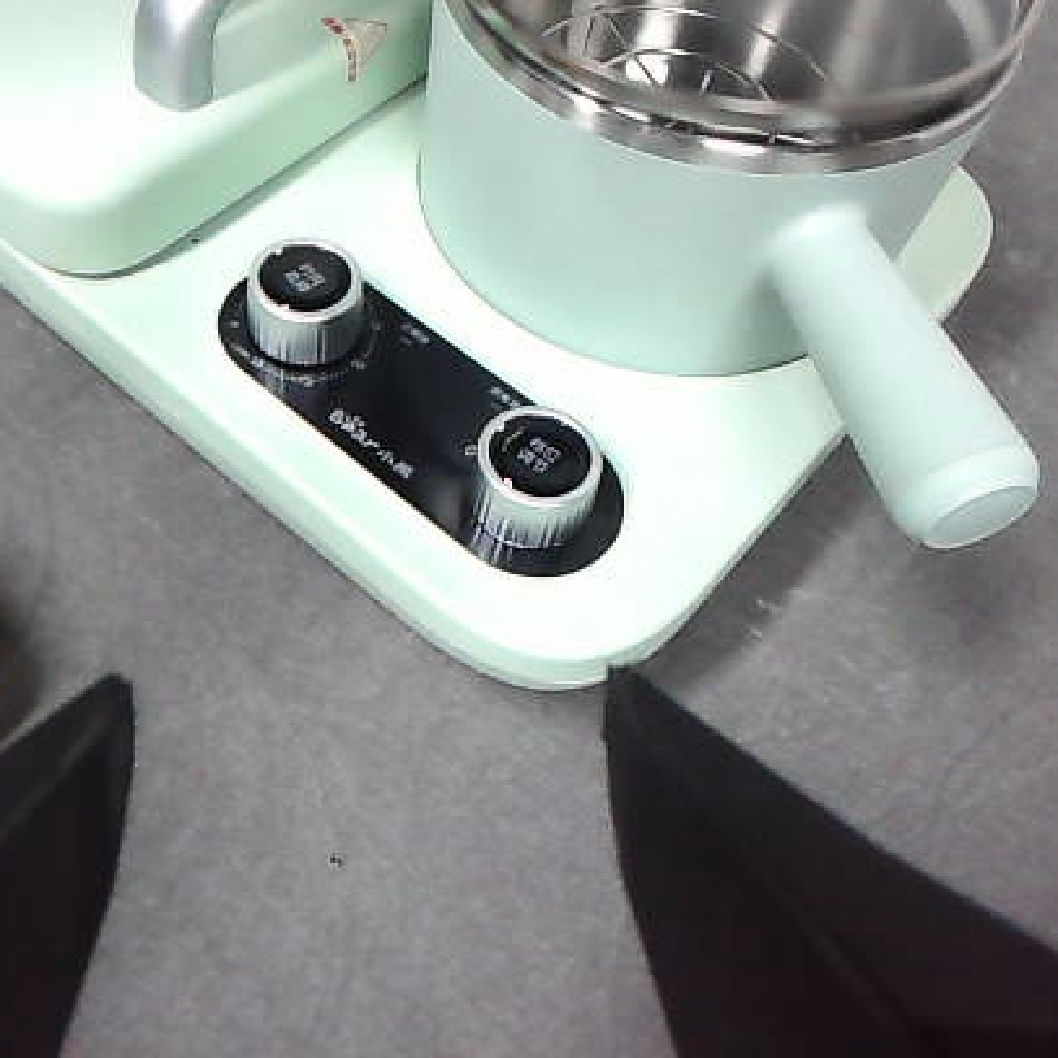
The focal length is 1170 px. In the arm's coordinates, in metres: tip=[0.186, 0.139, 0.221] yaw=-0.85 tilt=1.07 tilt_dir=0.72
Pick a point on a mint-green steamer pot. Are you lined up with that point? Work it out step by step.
Mint-green steamer pot: pixel (705, 102)
Where the gripper would land if lowered vertically: below the picture
Offset right in the picture ≈ 0.079 m
Offset up in the picture ≈ 0.181 m
Picture right, in the arm's axes = (cos(yaw), sin(yaw)) = (cos(-0.85), sin(-0.85)) = (0.660, -0.751)
Picture up, in the arm's axes = (-sin(yaw), cos(yaw)) = (0.751, 0.660)
Move = offset right × picture right + offset up × picture up = 0.079 × (0.660, -0.751) + 0.181 × (0.751, 0.660) = (0.188, 0.060) m
Target = tip + move = (0.186, 0.139) + (0.188, 0.060) = (0.374, 0.199) m
Distance to move = √(0.188² + 0.060²) = 0.197 m
Lined up (within 0.02 m)? 0.197 ≥ 0.02, so no
